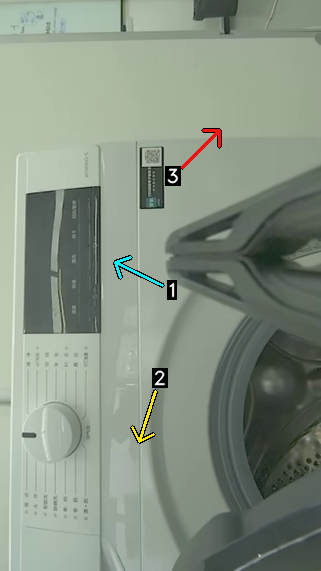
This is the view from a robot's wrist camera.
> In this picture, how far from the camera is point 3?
Estimated at 116.4 centimetres.
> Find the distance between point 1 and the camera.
The depth is 43.3 centimetres.
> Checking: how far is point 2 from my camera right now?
Roughly 41.8 centimetres.
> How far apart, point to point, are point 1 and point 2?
roughly 16.7 centimetres
